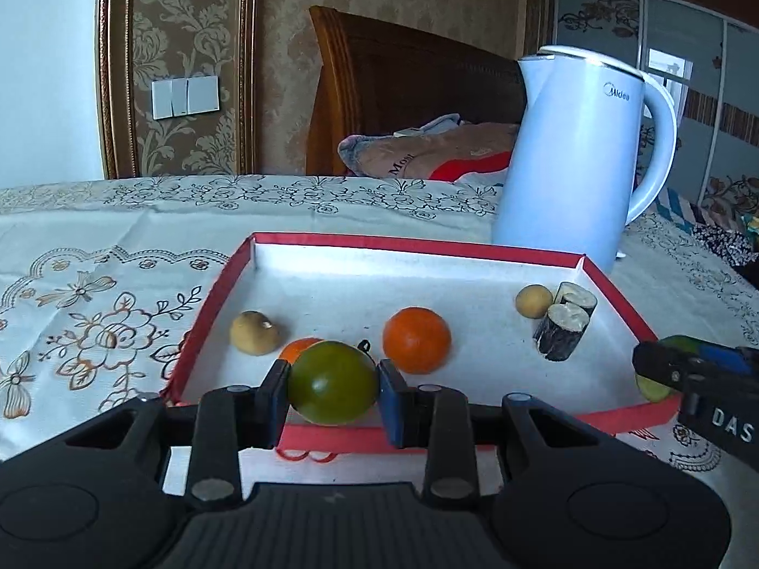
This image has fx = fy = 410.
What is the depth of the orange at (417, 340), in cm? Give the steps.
Physical size ≈ 4.4 cm
Edge pixels: (383, 340), (451, 340)
Apparent size = 451 - 383 = 68 px
Distance = focal length × physical size / apparent size = 410 × 4.4 / 68 = 26.5 cm
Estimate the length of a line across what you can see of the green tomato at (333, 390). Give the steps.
Physical size ≈ 3.1 cm
Edge pixels: (333, 341), (333, 425)
Apparent size = 425 - 341 = 84 px
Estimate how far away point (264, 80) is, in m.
1.067
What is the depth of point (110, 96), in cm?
73.0
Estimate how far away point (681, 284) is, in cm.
38.5
